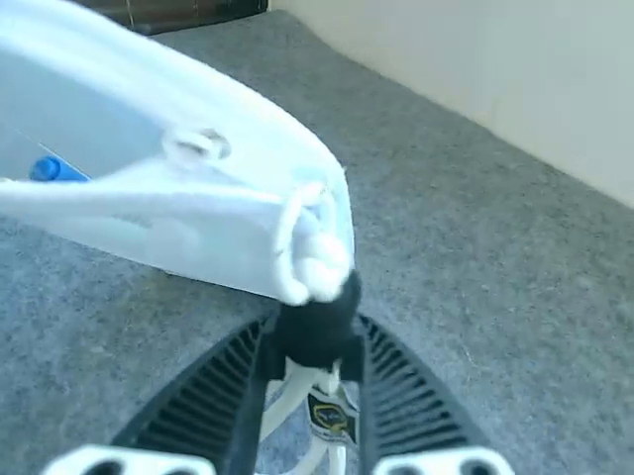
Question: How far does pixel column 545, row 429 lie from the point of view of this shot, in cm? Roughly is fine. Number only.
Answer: 24

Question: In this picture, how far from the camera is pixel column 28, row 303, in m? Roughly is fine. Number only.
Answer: 0.26

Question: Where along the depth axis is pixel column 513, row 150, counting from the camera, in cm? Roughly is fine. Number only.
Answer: 44

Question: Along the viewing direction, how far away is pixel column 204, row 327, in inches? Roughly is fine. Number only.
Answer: 10

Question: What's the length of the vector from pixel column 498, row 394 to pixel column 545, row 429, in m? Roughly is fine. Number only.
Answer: 0.03

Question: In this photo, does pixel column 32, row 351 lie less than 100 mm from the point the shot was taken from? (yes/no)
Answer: No.

